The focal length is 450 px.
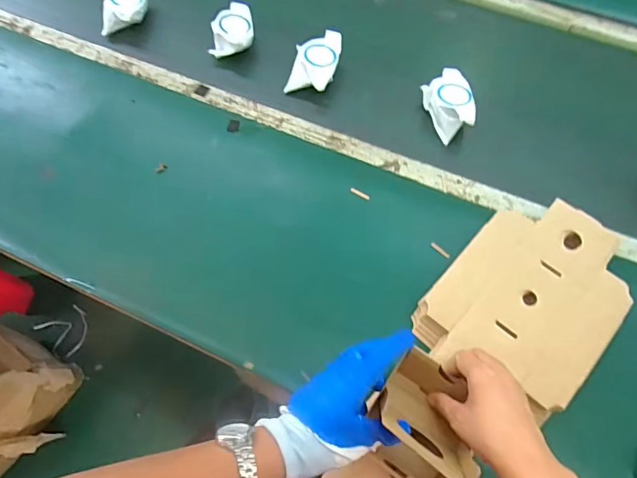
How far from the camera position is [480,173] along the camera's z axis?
100.4 centimetres

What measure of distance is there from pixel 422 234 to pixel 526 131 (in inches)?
19.07

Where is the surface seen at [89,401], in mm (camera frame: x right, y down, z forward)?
(-624, 444, 1228)

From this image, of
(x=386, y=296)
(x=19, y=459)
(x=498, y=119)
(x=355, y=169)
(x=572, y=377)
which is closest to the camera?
(x=572, y=377)

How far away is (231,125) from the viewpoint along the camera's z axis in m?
0.718

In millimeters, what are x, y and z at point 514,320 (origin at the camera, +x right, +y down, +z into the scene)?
(238, 99, 545)

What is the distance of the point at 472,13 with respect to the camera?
2.928ft

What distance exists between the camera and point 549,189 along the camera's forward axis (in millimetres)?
945

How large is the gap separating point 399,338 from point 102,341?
1113mm

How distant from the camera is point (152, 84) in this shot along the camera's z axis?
763 mm

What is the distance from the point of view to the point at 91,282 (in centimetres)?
59.6

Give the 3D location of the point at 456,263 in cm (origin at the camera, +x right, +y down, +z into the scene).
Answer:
(17.6, 3.1, 57.3)

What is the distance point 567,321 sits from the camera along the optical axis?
0.544 m

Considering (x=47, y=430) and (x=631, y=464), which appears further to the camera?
(x=47, y=430)

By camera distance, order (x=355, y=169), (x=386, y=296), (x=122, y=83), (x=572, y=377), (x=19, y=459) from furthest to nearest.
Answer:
(x=19, y=459), (x=122, y=83), (x=355, y=169), (x=386, y=296), (x=572, y=377)

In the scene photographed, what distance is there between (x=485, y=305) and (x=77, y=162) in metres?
0.621

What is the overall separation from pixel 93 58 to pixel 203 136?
0.911 feet

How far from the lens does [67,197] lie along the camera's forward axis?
655 mm

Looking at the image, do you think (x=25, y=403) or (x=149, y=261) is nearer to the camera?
(x=149, y=261)

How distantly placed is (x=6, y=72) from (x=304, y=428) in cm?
79.5

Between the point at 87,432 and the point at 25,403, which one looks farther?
the point at 87,432

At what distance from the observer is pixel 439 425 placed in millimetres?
473

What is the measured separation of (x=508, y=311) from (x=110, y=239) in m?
0.536
